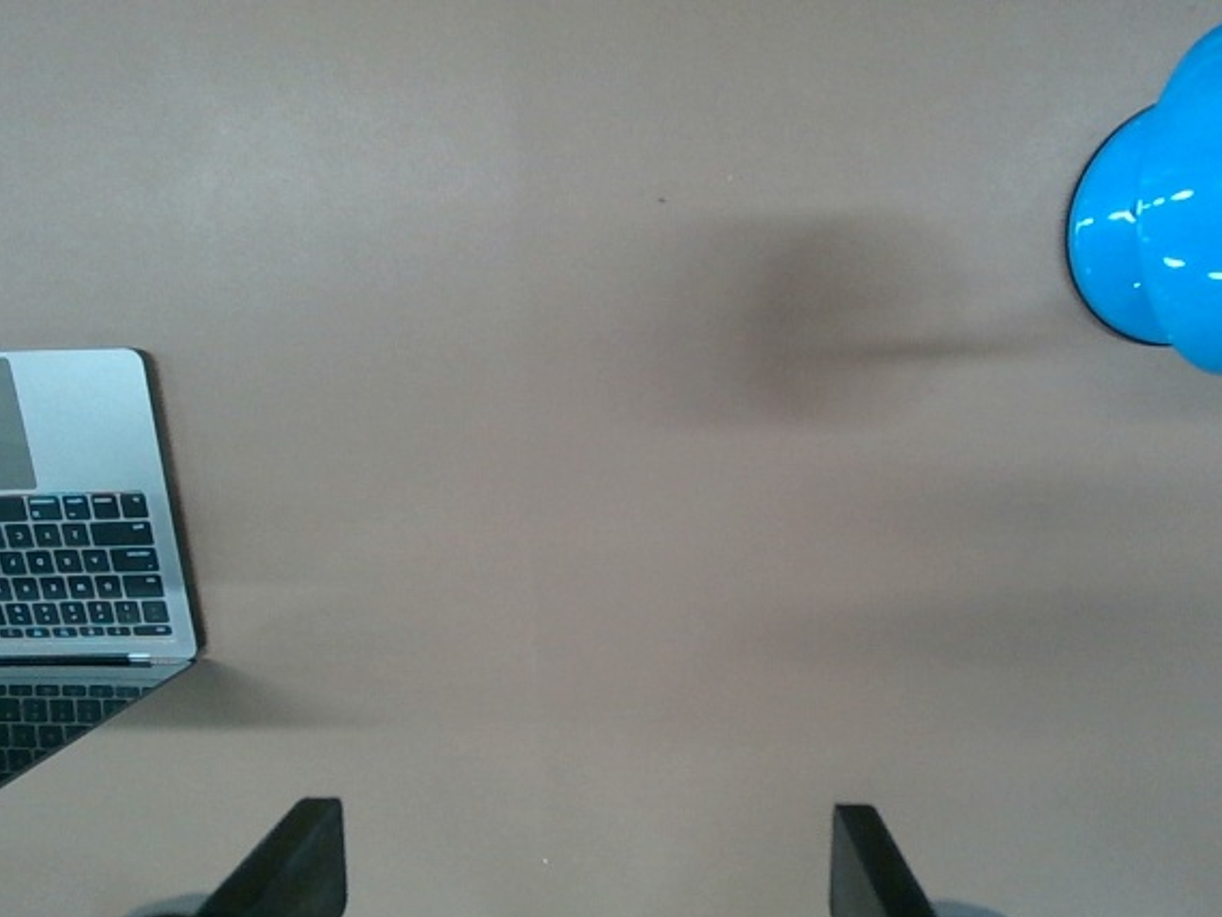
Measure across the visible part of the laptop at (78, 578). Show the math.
Physical size: about 23.8 cm
Endpoints: (78, 351), (78, 737)
Apparent size = 737 - 351 = 386 px
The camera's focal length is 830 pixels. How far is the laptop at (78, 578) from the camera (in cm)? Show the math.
Depth = focal length * physical size / apparent size = 830 * 23.8 / 386 = 51.2 cm
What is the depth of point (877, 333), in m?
0.511
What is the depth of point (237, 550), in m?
0.555
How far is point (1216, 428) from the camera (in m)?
0.522
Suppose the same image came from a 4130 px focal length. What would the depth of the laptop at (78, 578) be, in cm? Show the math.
Depth = focal length * physical size / apparent size = 4130 * 23.8 / 386 = 254.6 cm
